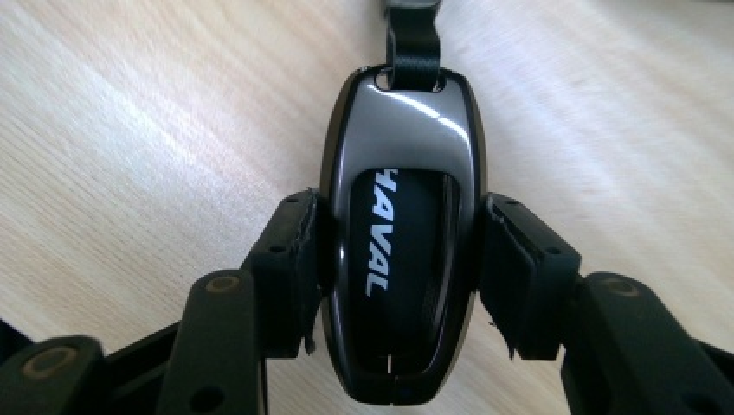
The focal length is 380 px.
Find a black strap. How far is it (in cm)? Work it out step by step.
Pixel: (414, 42)
Edges: (388, 45), (438, 45)
Apparent size = 438 − 388 = 50 px
Actual size ≈ 1.0 cm
Depth = focal length × actual size ÷ apparent size = 380 × 1.0 ÷ 50 = 7.6 cm
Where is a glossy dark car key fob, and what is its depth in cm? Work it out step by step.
Pixel: (400, 187)
Edges: (328, 234), (472, 238)
Apparent size = √((472 − 328)² + (238 − 234)²) = 144 px
Actual size ≈ 3.2 cm
Depth = focal length × actual size ÷ apparent size = 380 × 3.2 ÷ 144 = 8.4 cm
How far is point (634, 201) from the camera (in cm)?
12.7
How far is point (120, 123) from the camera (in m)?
0.120
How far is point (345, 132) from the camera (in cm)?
8.0
